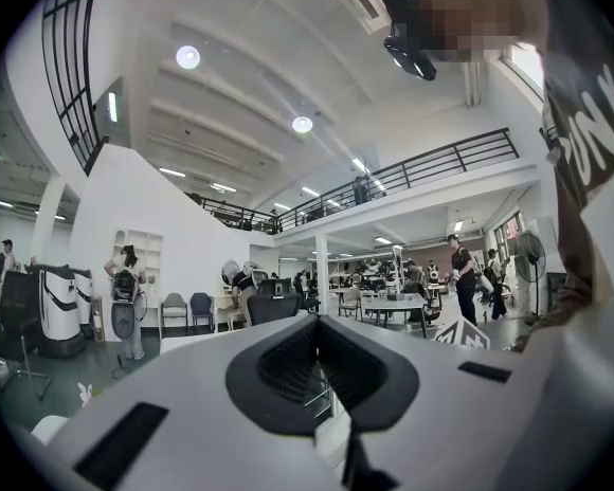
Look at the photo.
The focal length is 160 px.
**Question:** Locate a black railing and estimate the distance from the camera (m). Return JSON.
**Answer:** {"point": [439, 165], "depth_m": 2.59}

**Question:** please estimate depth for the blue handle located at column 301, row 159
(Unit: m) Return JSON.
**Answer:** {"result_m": null}

**Question:** Between the spot at pixel column 425, row 120 and the spot at pixel column 196, row 295, what's the distance, in m? Return JSON.
**Answer:** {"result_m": 6.94}

